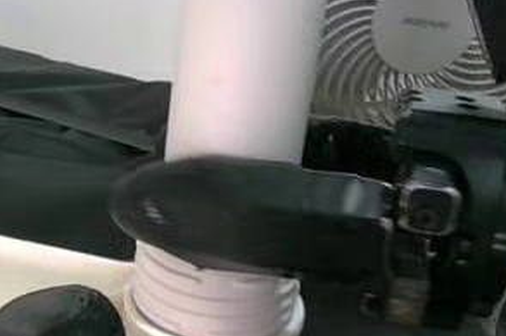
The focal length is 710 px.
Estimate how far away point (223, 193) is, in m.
0.171
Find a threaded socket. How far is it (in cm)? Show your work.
Pixel: (213, 312)
Opposite edges: (129, 284), (284, 322)
Size in the image = √((284 − 129)² + (322 − 284)²) = 160 px
Real size ≈ 4.7 cm
Depth = focal length × real size / size in the image = 710 × 4.7 / 160 = 20.9 cm
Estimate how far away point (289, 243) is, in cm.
17.1
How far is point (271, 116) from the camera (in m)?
0.178
